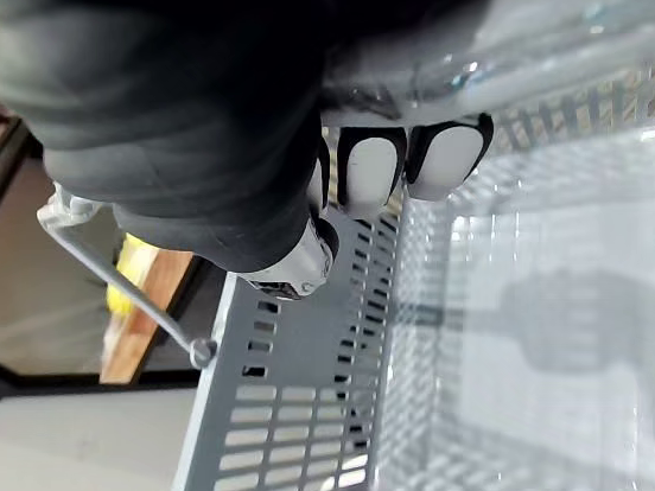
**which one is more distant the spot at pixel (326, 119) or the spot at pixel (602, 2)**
The spot at pixel (326, 119)

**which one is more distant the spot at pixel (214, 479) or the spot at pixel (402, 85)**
The spot at pixel (214, 479)

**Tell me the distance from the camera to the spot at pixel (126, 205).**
~62 millimeters

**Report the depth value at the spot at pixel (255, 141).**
~54 millimeters

